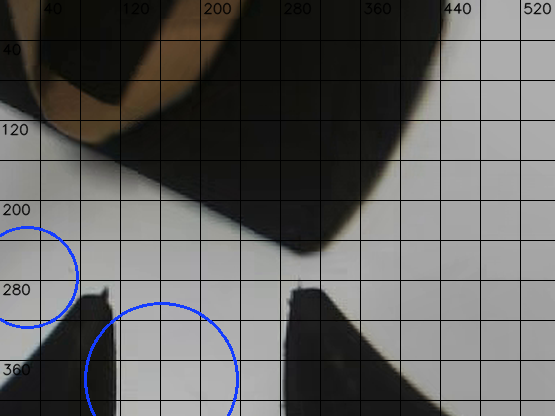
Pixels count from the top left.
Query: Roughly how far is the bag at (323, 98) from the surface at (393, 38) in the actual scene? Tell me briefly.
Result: About 3.7 cm.
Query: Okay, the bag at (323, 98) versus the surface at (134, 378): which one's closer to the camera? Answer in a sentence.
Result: The bag at (323, 98) is nearer.
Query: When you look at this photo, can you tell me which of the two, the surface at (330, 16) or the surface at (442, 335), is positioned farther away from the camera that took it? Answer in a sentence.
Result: That would be the surface at (442, 335).
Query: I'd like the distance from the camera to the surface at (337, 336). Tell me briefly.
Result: 10.2 cm or so.
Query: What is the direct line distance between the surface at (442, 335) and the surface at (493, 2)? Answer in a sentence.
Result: I get 24.5 cm.
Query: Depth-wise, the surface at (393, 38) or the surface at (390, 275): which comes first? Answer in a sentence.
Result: Pretty sure it's the surface at (393, 38).
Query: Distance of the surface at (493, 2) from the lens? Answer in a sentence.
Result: I'd say 50.4 cm.
